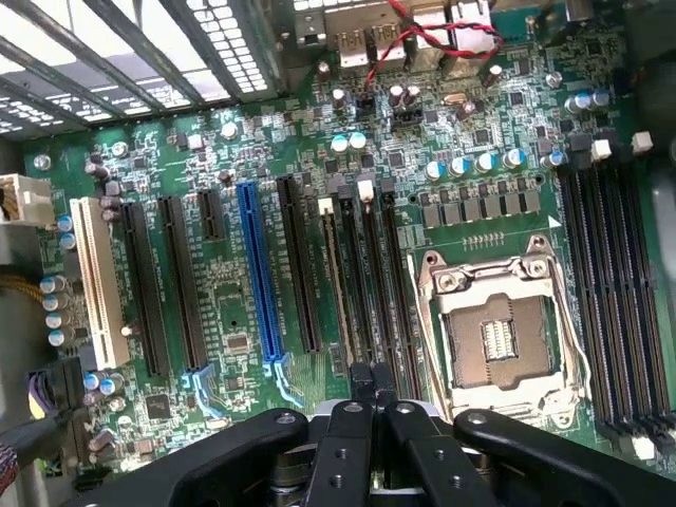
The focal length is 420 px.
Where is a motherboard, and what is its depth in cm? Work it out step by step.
Pixel: (428, 222)
Opposite edges: (46, 304), (656, 235)
Apparent size = √((656 − 46)² + (304 − 235)²) = 614 px
Physical size ≈ 31.5 cm
Depth = focal length × physical size ÷ apparent size = 420 × 31.5 ÷ 614 = 21.5 cm
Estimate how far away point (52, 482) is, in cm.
20.8
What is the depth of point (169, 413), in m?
0.22
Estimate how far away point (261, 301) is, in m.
0.21
